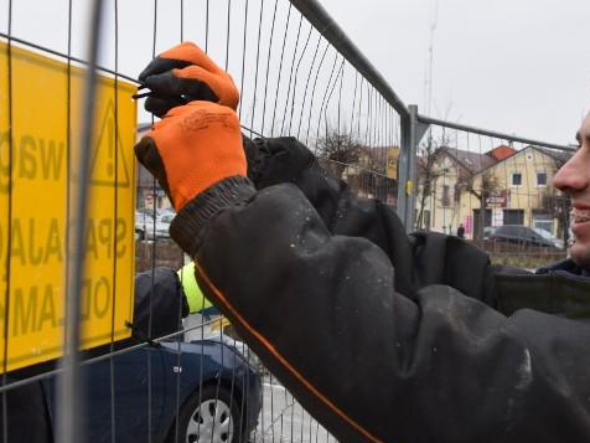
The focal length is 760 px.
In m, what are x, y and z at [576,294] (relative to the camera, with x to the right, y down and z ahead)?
(0.51, 0.13, 1.37)

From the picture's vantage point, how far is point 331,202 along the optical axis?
178cm

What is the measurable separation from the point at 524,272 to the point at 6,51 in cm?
122

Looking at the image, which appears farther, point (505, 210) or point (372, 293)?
point (505, 210)

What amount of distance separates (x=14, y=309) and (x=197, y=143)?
35 cm

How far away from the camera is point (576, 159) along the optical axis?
150 cm

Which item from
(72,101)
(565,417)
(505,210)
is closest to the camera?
(565,417)

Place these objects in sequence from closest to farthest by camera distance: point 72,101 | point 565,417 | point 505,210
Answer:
point 565,417 < point 72,101 < point 505,210

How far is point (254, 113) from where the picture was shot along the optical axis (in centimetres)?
181

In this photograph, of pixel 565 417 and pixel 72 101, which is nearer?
pixel 565 417

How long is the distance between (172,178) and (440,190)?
10.0ft

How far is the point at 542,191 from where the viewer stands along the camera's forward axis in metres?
4.07

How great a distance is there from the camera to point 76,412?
0.45m

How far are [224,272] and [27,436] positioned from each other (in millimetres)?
1157

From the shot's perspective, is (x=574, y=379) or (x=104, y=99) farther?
(x=104, y=99)

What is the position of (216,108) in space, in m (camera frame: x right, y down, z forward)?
(-0.12, -0.17, 1.15)

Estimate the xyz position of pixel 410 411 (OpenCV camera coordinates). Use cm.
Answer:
(15, 24, 98)

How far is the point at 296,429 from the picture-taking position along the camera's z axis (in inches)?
242

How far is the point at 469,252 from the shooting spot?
72.0 inches

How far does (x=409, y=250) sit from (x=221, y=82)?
767 mm

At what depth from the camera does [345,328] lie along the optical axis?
981 mm

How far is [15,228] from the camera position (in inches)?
41.4

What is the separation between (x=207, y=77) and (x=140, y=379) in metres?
2.90
